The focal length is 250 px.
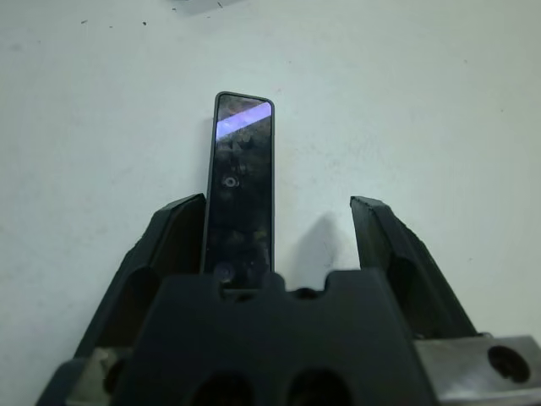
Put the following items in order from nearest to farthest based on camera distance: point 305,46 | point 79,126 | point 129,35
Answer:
point 79,126 < point 129,35 < point 305,46

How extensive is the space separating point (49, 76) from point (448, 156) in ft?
0.79

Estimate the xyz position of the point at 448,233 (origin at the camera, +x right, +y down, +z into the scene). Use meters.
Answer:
(0.101, 0.010, 0.149)

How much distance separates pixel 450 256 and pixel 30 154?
0.23 meters

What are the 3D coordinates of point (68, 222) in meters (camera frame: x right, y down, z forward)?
(-0.096, 0.002, 0.113)

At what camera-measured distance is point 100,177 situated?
12.1cm

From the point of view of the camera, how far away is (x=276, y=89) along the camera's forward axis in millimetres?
156

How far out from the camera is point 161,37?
15.1cm

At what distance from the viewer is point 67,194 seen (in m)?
0.12

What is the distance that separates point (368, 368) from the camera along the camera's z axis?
4.5cm

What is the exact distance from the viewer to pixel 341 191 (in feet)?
0.47

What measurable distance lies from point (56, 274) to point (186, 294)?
8.9 centimetres

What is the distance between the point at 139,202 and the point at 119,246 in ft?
0.07

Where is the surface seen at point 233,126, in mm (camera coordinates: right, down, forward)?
(-22, -43, 120)

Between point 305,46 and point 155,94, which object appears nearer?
point 155,94

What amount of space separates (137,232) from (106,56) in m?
0.11

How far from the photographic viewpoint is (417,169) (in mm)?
159

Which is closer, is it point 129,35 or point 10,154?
point 10,154

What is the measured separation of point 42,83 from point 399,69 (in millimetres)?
223

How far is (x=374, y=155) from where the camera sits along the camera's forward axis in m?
0.16

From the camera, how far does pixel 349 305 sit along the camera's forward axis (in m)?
0.06

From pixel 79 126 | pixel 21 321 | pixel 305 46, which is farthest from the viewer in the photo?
pixel 305 46

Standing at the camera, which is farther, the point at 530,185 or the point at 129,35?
the point at 530,185
